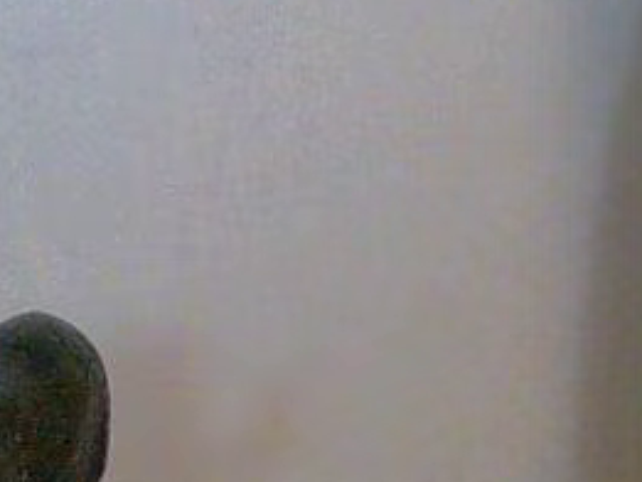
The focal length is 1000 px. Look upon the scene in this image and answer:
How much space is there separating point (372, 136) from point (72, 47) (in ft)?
0.44

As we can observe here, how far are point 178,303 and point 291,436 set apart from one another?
0.342ft

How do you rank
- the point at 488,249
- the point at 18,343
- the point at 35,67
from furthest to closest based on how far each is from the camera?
the point at 488,249, the point at 35,67, the point at 18,343

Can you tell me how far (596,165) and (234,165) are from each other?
0.17 metres

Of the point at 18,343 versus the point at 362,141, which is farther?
the point at 362,141

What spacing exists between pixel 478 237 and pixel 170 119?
0.16 m

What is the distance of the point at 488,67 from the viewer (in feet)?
1.44

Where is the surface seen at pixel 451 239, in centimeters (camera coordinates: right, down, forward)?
(6.3, 0.0, 48.1)

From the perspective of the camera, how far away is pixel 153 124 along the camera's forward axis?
432 mm

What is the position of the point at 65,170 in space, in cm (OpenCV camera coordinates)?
(-11.1, -3.0, 43.8)

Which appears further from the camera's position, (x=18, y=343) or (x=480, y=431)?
(x=480, y=431)

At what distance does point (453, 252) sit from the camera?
486mm

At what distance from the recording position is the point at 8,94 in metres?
0.42

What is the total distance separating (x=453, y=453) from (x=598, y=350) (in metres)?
0.10

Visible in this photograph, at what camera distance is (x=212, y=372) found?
502mm

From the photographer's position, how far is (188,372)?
0.50 metres

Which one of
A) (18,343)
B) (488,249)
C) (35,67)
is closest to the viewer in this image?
(18,343)

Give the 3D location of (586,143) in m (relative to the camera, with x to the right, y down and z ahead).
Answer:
(0.124, -0.045, 0.464)

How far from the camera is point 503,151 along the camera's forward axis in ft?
1.51

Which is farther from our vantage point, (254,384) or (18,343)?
(254,384)

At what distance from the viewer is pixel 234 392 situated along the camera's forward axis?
1.673 feet

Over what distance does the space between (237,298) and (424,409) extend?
0.411 feet

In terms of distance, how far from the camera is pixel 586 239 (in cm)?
49.2
